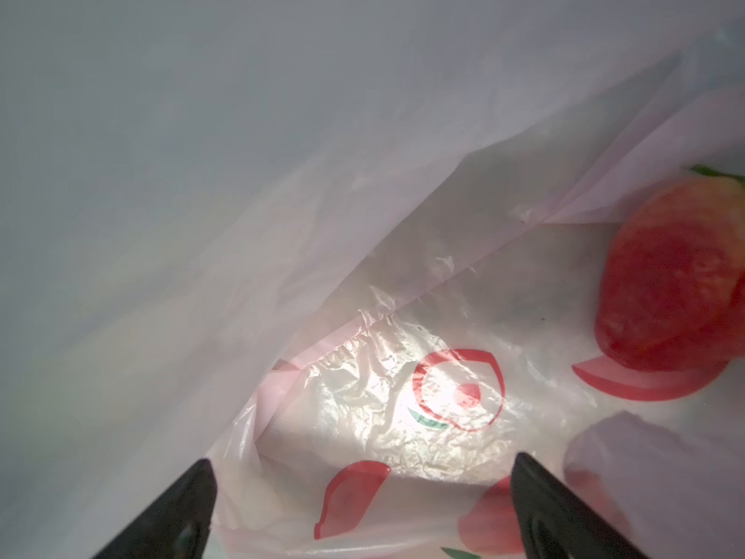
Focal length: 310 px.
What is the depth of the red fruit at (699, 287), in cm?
12.5
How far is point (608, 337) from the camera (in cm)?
14.7
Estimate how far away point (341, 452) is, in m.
0.204
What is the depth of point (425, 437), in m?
0.184
